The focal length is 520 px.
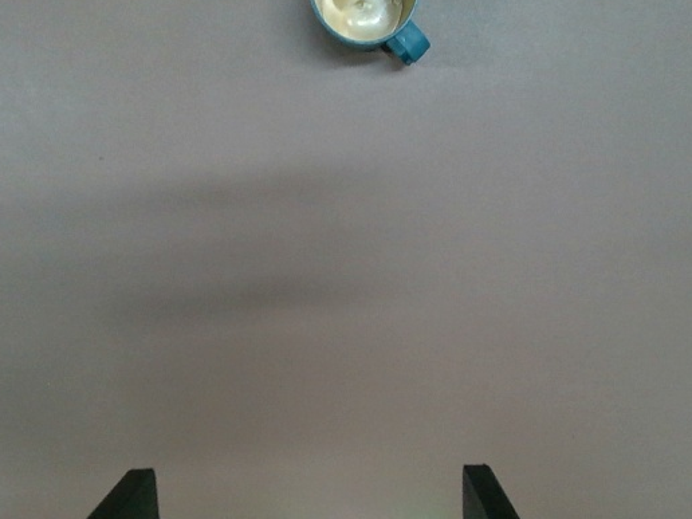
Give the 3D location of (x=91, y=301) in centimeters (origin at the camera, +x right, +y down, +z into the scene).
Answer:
(-27.7, 4.5, 56.2)

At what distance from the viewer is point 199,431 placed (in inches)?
23.92

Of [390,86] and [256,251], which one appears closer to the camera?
[390,86]

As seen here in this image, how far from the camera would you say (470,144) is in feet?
1.658

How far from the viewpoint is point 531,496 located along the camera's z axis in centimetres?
62.2

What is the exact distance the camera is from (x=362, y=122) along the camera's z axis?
50.2cm

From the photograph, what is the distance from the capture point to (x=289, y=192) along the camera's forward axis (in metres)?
0.523

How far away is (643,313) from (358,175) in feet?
1.111

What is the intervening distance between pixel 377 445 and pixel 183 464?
0.785 ft

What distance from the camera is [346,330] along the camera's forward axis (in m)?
0.565

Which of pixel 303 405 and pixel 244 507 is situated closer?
pixel 303 405

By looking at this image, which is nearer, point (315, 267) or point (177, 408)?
point (315, 267)

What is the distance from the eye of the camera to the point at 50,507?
2.111 ft

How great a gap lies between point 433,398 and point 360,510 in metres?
0.183

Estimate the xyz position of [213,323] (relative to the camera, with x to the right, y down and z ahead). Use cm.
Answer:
(-14.5, 7.1, 56.6)

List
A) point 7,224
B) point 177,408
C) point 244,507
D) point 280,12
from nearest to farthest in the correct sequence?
point 280,12 < point 7,224 < point 177,408 < point 244,507

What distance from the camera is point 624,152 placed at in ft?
1.652

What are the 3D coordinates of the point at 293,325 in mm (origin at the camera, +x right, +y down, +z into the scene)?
(-58, 72, 564)

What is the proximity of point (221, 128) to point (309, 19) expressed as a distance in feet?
0.420

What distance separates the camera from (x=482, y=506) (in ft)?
0.403

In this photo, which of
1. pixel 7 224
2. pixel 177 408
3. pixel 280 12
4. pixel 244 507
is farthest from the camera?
pixel 244 507

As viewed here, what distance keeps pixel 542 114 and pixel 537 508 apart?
46.9 cm
